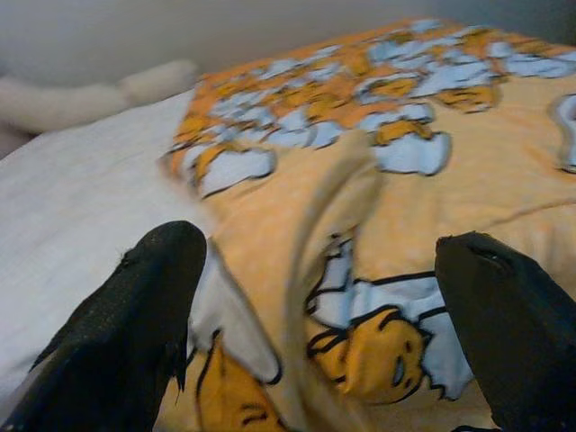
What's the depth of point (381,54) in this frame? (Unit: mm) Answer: Relative to the camera, point (381,54) sits at a depth of 1013mm.
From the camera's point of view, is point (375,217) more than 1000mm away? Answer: No.
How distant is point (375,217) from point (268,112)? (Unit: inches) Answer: The distance separating point (268,112) and point (375,217) is roughly 19.9in.
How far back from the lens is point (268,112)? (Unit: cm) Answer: Point (268,112) is at a depth of 85.3cm.
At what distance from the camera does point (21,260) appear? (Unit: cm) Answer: The camera sees point (21,260) at a depth of 62.6cm.
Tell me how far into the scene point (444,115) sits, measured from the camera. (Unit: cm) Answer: The range from the camera to point (444,115) is 60.8cm.
